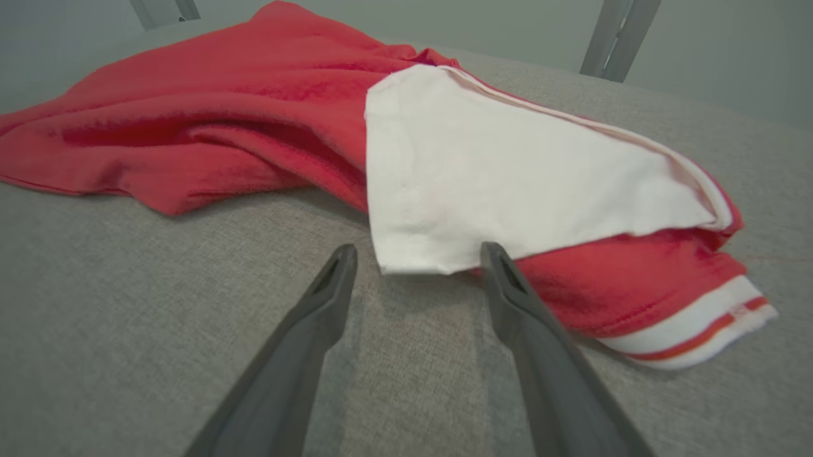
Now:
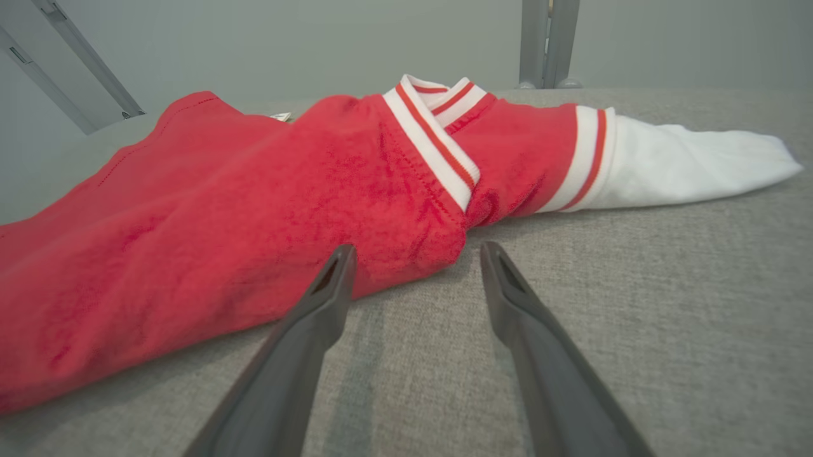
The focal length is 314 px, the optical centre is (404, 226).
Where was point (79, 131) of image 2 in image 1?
[139, 26]
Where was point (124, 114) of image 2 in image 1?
[181, 19]
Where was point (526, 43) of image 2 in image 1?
[596, 37]
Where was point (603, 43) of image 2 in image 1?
[665, 54]
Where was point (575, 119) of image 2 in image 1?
moved
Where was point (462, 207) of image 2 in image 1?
moved
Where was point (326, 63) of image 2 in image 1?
[402, 13]
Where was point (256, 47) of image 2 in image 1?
out of view
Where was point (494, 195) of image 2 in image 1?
moved
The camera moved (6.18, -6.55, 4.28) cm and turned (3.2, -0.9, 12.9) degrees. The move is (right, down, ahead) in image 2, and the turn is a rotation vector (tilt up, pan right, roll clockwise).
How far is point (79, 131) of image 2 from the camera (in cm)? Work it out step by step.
In image 1: (139, 26)
Lens distortion: too large to triangulate
Estimated depth ≈ 73.9 cm
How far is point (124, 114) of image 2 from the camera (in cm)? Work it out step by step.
In image 1: (181, 19)
Lens distortion: too large to triangulate
Estimated depth ≈ 84.2 cm
